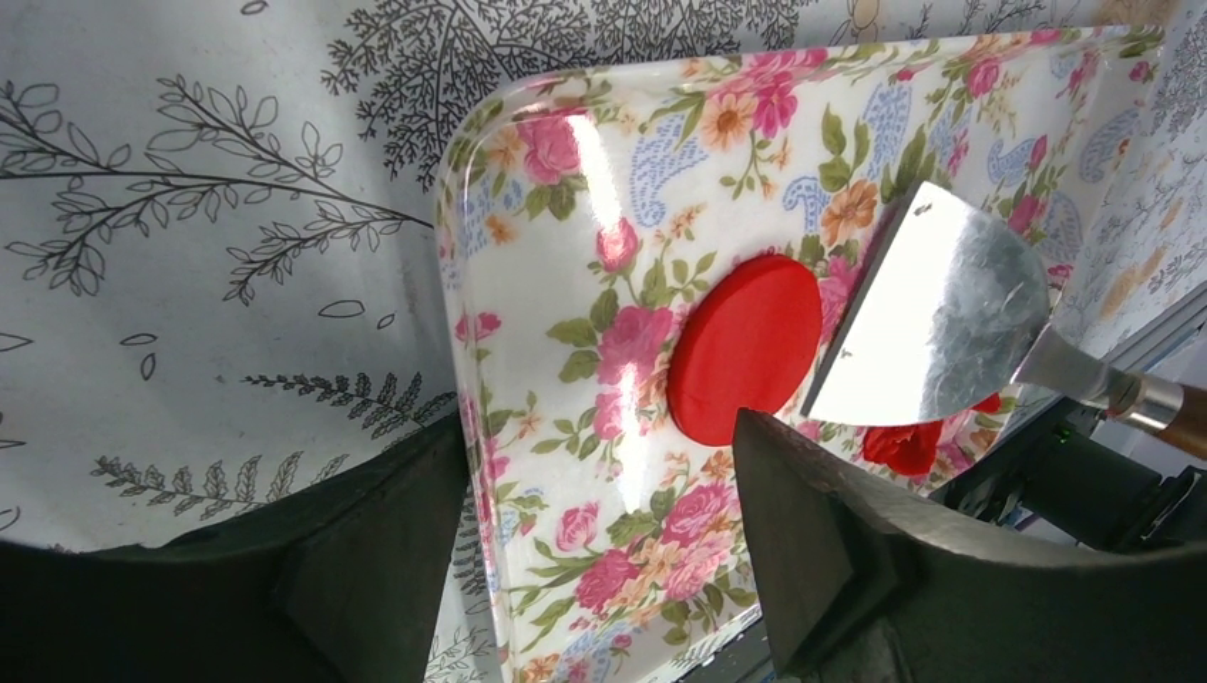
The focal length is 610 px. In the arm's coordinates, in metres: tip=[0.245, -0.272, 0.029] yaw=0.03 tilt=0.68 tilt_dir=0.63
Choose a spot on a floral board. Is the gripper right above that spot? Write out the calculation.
Floral board: at (631, 177)
Going straight down, the gripper lands at: (561, 392)
Error right in the picture ≈ 0.019 m
Error up in the picture ≈ 0.053 m
Picture right, in the arm's axes = (cos(yaw), sin(yaw)) = (cos(0.03), sin(0.03)) = (1.000, 0.030)
Picture up, in the arm's axes = (-sin(yaw), cos(yaw)) = (-0.030, 1.000)
Move = error right · picture right + error up · picture up = 0.019 · (1.000, 0.030) + 0.053 · (-0.030, 1.000) = (0.017, 0.054) m
Target = tip + move = (0.245, -0.272) + (0.017, 0.054) = (0.262, -0.218) m
Distance to move = √(0.017² + 0.054²) = 0.057 m
Lined up (within 0.02 m)? 0.057 ≥ 0.02, so no
